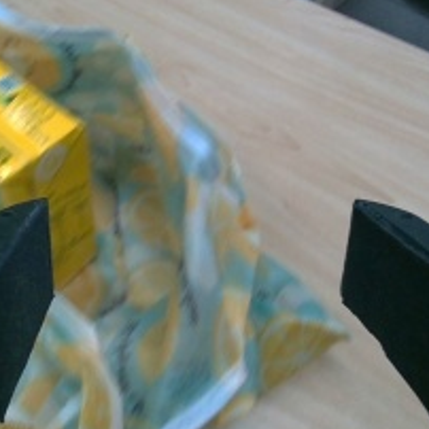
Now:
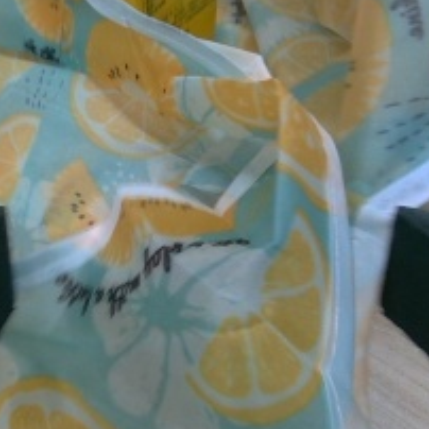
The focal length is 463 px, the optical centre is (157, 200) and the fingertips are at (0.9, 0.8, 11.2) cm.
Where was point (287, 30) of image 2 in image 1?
[144, 256]
